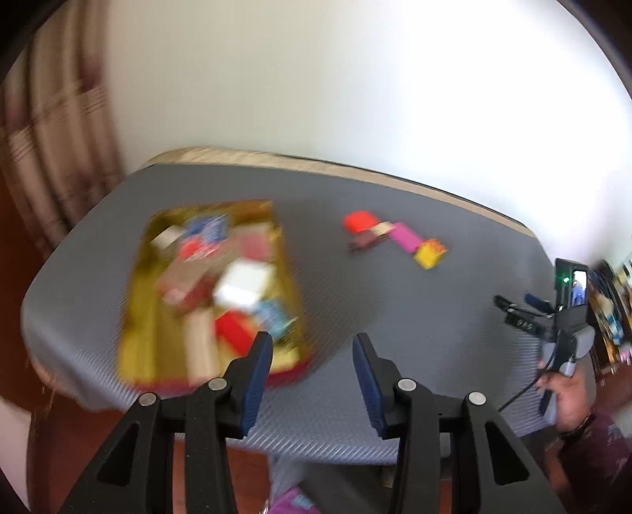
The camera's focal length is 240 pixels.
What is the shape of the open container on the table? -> Roughly rectangular
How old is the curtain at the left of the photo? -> The photo cannot show that.
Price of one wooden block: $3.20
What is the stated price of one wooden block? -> The stated price of one wooden block is $3.20.
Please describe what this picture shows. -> A wide-angle view from above shows a grey-covered table holding an open container of assorted items and a few small colourful blocks, with black gripper fingers in the foreground and a person's hand holding a device at the right.
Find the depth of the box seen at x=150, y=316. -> roughly 22.9 cm
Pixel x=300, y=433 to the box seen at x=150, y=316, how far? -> roughly 20.3 cm
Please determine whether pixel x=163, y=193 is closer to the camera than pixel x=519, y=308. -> no
